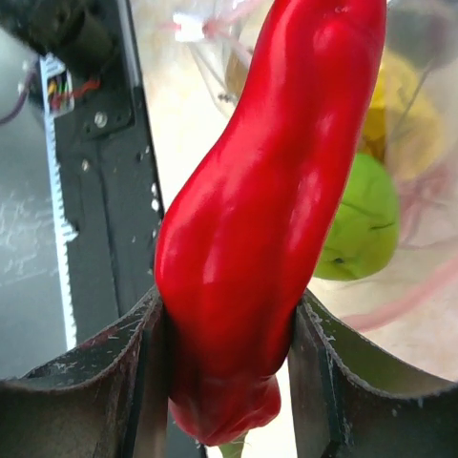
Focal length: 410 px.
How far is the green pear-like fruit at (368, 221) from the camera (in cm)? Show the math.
Real span ≈ 5.7 cm
Edge pixels: (347, 280), (386, 172)
Apparent span = sqrt((386 - 347)^2 + (280 - 172)^2) = 115 px
Depth = focal length * real span / apparent span = 410 * 5.7 / 115 = 20.3 cm
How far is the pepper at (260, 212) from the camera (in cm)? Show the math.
Real span ≈ 3.8 cm
Edge pixels: (181, 189), (327, 232)
Apparent span = sqrt((327 - 181)^2 + (232 - 189)^2) = 152 px
Depth = focal length * real span / apparent span = 410 * 3.8 / 152 = 10.2 cm
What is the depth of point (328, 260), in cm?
20.5
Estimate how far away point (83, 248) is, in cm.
44.1
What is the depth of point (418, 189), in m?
0.36
